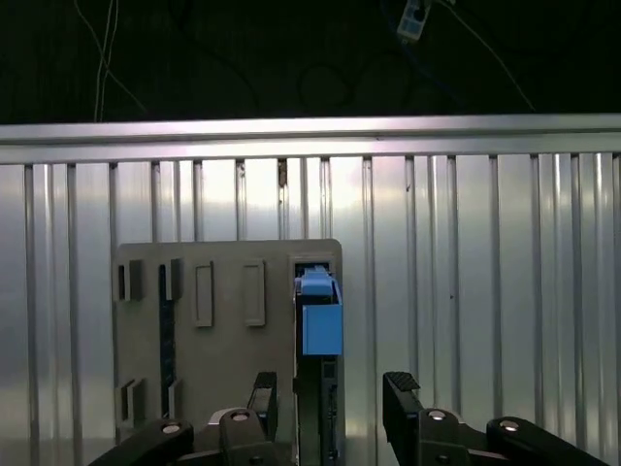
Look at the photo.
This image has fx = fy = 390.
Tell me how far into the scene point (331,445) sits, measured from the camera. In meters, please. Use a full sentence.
The distance between the lens and point (331,445) is 0.207 meters.

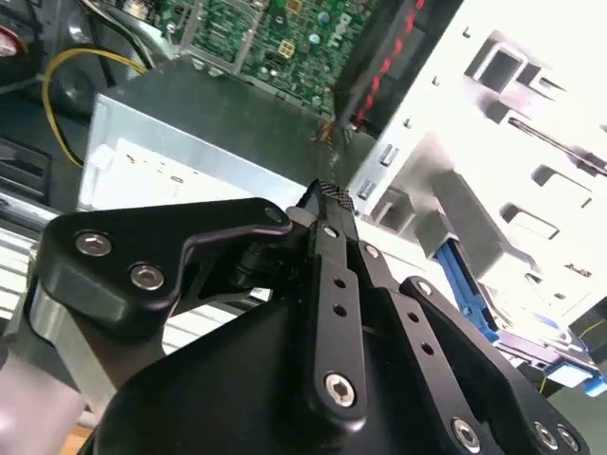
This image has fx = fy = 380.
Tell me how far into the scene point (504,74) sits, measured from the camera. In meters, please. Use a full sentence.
The distance between the lens and point (504,74) is 0.290 meters.

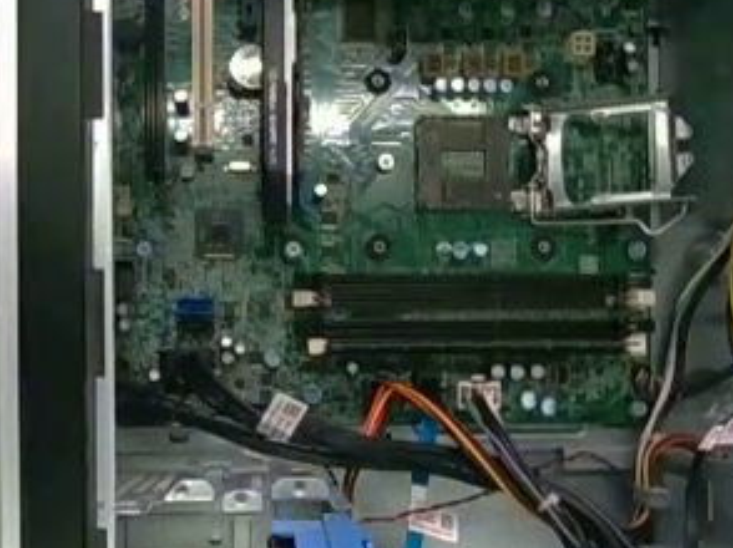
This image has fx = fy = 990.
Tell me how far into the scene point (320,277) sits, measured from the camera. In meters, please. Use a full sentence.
The distance between the lens and point (320,277) is 0.433 meters.

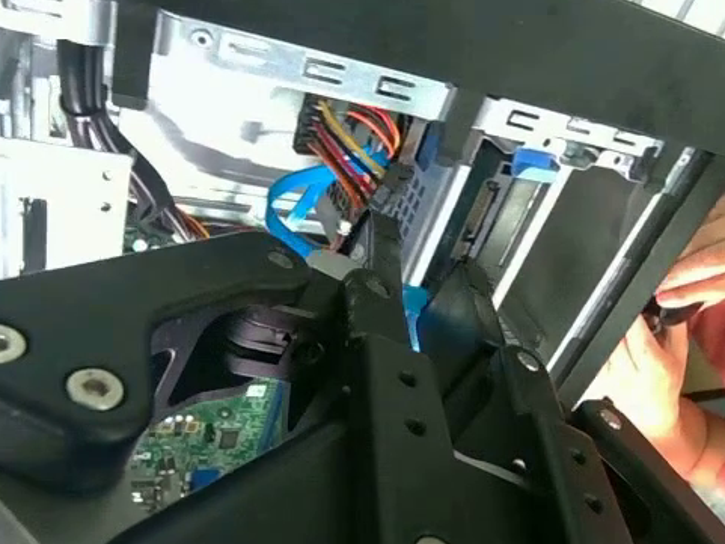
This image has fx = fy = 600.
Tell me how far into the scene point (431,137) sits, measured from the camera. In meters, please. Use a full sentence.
The distance between the lens and point (431,137) is 0.252 meters.

